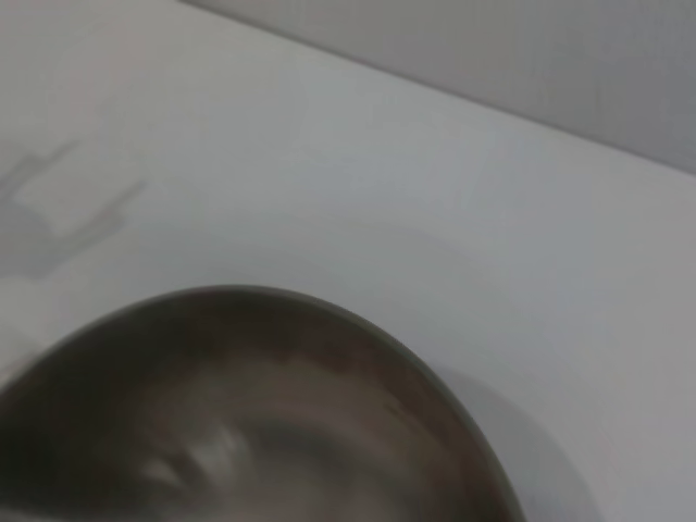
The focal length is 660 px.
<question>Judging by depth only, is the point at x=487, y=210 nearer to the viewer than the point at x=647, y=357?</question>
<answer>No</answer>
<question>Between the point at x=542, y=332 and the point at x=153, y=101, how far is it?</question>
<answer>Around 285 millimetres</answer>
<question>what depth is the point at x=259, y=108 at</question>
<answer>Around 425 millimetres</answer>
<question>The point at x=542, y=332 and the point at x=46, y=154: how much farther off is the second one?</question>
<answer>Around 92 millimetres</answer>
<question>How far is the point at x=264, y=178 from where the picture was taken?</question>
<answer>Around 391 millimetres</answer>
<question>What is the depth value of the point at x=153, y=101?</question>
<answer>Around 434 millimetres</answer>
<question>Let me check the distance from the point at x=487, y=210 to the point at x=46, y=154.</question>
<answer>Around 273 millimetres</answer>
